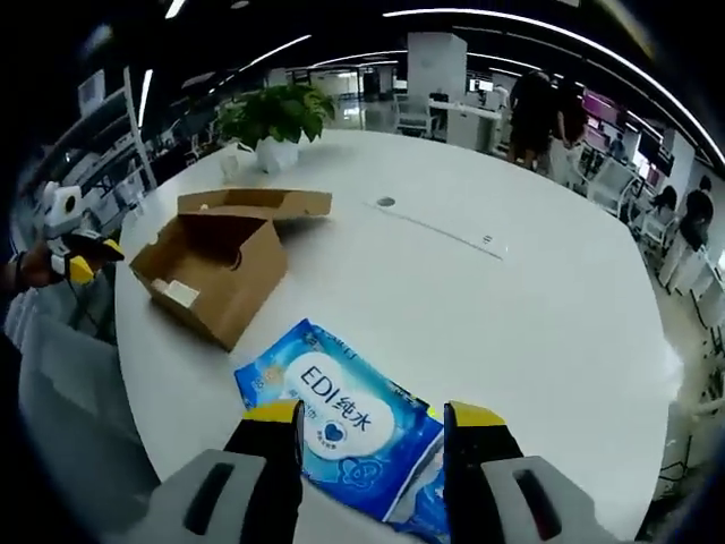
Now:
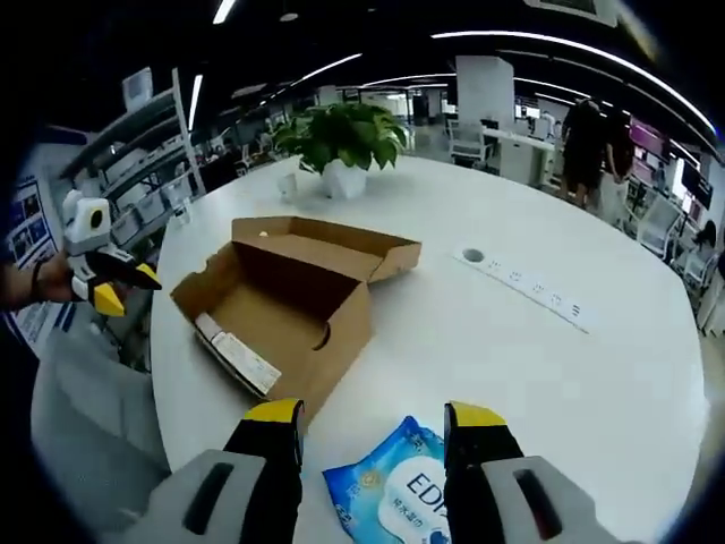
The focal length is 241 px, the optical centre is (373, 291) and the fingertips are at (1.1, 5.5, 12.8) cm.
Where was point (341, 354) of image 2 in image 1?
[258, 281]
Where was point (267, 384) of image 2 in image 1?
[191, 300]
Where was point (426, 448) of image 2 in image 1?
[320, 346]
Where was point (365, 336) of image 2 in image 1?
[279, 269]
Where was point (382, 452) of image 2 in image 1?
[280, 348]
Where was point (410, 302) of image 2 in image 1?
[322, 242]
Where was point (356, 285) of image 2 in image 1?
[263, 223]
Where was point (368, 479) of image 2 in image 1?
[271, 375]
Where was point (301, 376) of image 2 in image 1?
[220, 291]
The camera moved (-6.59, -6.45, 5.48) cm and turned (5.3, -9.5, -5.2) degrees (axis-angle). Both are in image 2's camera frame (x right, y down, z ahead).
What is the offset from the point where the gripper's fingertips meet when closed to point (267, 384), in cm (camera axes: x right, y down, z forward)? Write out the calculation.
In image 1: (191, 300)
Lens distortion: too large to triangulate
Depth by eye ≈ 19.6 cm
Right of the camera ≈ -9.8 cm
Down from the camera ≈ 8.7 cm
From the fingertips = (right, down, depth) − fingertips = (-9.8, 8.7, 19.6) − (1.1, 5.5, 12.8) = (-10.9, 3.2, 6.8) cm
Between the fingers? no
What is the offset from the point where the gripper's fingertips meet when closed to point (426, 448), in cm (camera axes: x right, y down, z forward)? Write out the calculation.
In image 1: (320, 346)
Lens distortion: too large to triangulate
Depth by eye ≈ 17.0 cm
Right of the camera ≈ 4.5 cm
Down from the camera ≈ 13.4 cm
From the fingertips = (right, down, depth) − fingertips = (4.5, 13.4, 17.0) − (1.1, 5.5, 12.8) = (3.4, 7.9, 4.2) cm
Between the fingers? no
